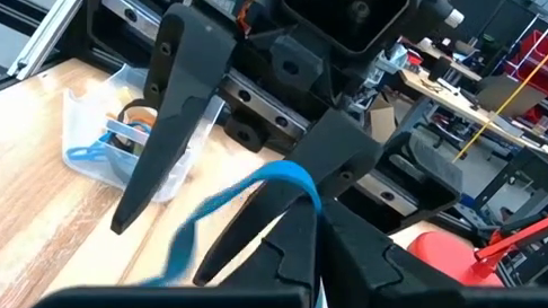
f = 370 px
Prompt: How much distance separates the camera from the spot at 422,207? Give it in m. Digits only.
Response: 0.16

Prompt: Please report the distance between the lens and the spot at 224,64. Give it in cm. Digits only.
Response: 14

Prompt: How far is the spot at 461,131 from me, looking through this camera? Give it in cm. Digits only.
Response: 361

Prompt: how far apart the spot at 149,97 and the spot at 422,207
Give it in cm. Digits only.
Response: 13

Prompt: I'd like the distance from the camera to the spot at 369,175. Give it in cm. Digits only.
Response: 16

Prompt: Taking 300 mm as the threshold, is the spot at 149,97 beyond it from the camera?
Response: no

